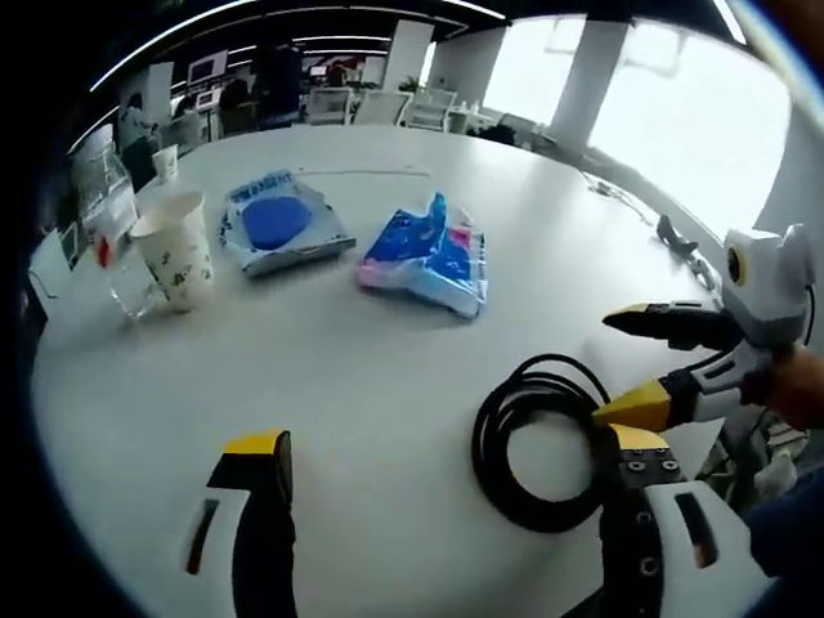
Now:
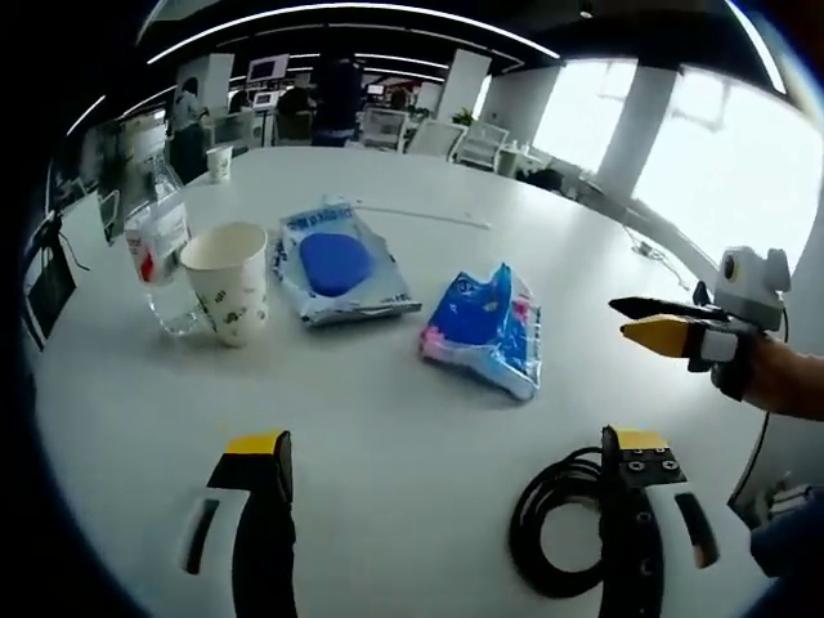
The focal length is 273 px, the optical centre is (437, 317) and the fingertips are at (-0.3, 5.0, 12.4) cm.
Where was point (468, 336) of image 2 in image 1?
[401, 258]
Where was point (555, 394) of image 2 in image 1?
[503, 310]
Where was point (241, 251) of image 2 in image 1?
[180, 211]
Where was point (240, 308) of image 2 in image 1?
[184, 267]
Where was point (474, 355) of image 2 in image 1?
[409, 275]
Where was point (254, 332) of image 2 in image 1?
[201, 292]
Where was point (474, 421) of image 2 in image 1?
[421, 343]
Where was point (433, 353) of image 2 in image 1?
[369, 280]
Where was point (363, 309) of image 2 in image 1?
[299, 250]
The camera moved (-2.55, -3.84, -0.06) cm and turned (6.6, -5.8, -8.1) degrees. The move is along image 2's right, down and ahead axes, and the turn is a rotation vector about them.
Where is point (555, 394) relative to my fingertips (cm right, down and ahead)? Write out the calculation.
In image 1: (503, 310)
Lens distortion: too large to triangulate
Depth by eye ≈ 22.5 cm
Right of the camera ≈ 10.8 cm
Down from the camera ≈ 7.1 cm
Offset = (right, down, depth) − fingertips = (10.8, 7.1, 22.5) − (-0.3, 5.0, 12.4) = (11.1, 2.1, 10.1) cm
If I closed now, would that point be between the fingertips? no
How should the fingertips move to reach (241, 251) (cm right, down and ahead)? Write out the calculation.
In image 1: (180, 211)
Lens distortion: too large to triangulate
Depth by eye ≈ 16.2 cm
Right of the camera ≈ -14.7 cm
Down from the camera ≈ -4.9 cm
Offset = (right, down, depth) − fingertips = (-14.7, -4.9, 16.2) − (-0.3, 5.0, 12.4) = (-14.4, -9.9, 3.8) cm
If I closed now, would that point be between the fingertips? no
